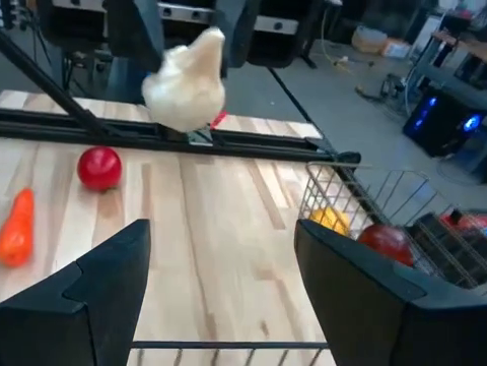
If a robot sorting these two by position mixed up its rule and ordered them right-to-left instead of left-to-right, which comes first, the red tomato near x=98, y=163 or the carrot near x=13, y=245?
the red tomato
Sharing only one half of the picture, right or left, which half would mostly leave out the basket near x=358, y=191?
left
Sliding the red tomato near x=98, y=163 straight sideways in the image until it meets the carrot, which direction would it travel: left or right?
left
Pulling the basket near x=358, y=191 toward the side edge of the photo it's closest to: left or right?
right
